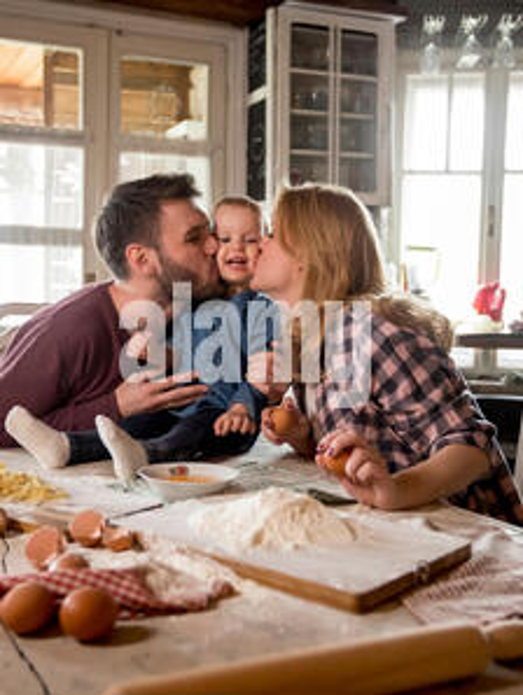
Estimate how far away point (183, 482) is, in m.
1.20
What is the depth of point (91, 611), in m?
0.70
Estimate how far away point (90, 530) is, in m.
0.98
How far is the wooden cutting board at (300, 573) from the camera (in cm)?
85.1
